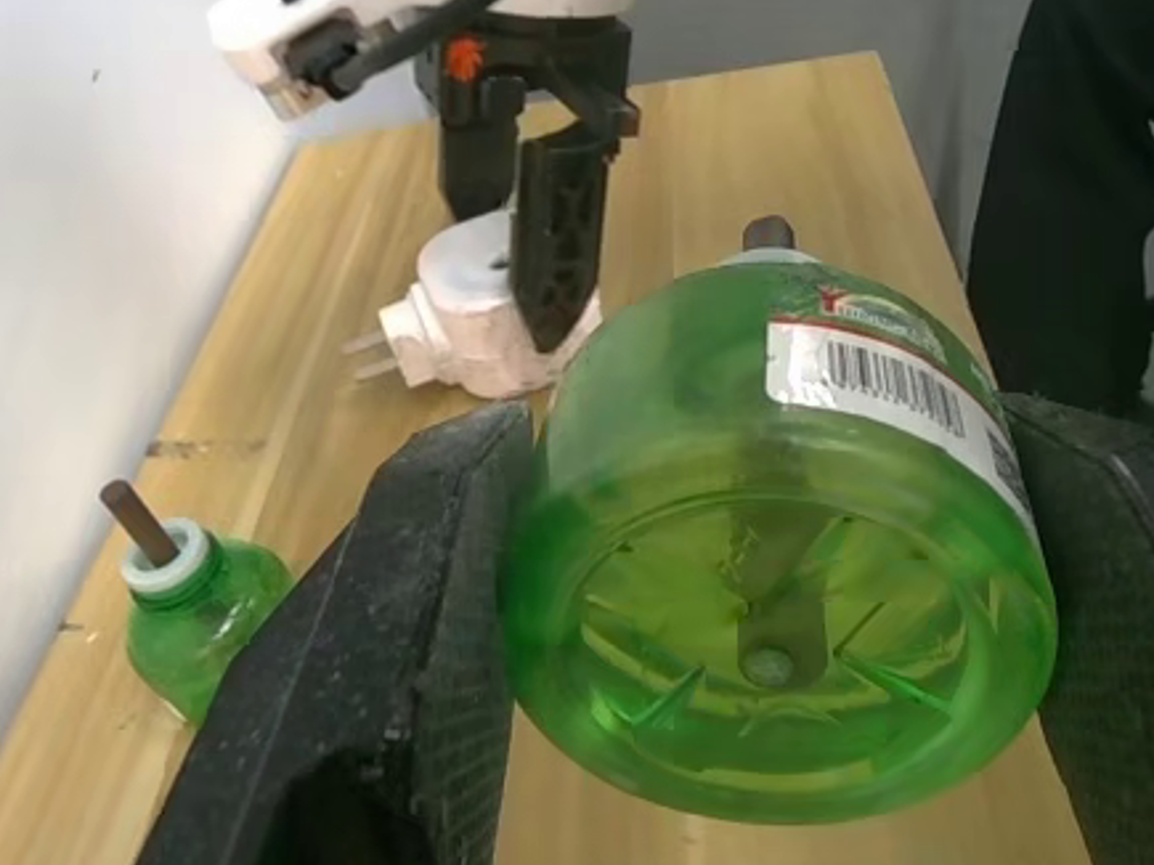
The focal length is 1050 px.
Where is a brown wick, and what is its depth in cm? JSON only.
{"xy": [128, 508], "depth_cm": 24.5}
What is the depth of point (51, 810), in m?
0.267
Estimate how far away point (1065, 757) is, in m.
0.083
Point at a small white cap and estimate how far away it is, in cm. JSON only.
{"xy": [147, 579], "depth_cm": 25.5}
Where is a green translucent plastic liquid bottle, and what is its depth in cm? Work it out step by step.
Position in the image: (200, 606)
Edges: (140, 673), (230, 538)
Apparent size = sqrt((230 - 140)**2 + (673 - 538)**2) = 162 px
Physical size ~ 4.0 cm
Depth = focal length * physical size / apparent size = 1050 * 4.0 / 162 = 25.9 cm
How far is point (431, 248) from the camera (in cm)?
34.8
